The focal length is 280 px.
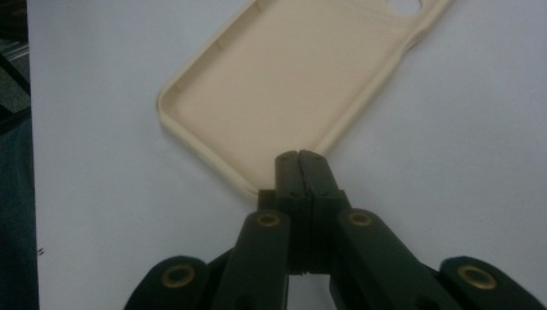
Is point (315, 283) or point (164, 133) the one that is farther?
point (164, 133)

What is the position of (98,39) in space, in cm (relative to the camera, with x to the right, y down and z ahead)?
(-10.3, -6.8, 16.5)

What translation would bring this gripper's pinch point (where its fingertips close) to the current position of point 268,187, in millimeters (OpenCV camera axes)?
(-10, 7, 3)

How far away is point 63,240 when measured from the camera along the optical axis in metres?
0.126

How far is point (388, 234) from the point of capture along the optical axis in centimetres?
6.4

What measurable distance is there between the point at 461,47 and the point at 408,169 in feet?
0.224

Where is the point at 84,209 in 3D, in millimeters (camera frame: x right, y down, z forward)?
(-88, 26, 130)

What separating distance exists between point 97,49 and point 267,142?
119 millimetres

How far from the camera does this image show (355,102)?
12.8 cm

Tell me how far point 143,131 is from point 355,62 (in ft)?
0.360

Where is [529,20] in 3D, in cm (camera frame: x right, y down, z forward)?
(12.2, -6.4, 13.3)

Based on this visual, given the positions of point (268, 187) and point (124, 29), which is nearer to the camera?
point (268, 187)

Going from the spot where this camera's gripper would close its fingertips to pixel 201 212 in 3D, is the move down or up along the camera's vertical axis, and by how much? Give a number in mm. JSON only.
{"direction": "down", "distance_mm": 18}

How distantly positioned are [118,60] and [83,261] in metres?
0.106

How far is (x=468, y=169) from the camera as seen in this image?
0.113m

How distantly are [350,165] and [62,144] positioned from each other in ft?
0.472

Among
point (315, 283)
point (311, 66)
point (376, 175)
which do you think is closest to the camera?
point (315, 283)

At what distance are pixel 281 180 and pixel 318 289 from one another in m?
0.044

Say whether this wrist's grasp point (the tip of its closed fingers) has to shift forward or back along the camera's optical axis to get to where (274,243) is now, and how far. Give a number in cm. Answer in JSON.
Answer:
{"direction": "back", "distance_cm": 5.1}

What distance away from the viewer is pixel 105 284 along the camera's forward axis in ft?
0.384

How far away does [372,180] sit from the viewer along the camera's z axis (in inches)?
4.61

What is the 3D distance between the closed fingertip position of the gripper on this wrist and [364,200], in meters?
0.031

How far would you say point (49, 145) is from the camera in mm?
144

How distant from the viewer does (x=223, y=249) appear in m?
0.116

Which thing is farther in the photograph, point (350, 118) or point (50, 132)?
point (50, 132)

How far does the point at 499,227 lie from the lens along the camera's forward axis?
0.105 meters

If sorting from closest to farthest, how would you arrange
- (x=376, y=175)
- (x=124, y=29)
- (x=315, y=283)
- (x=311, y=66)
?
(x=315, y=283)
(x=376, y=175)
(x=311, y=66)
(x=124, y=29)
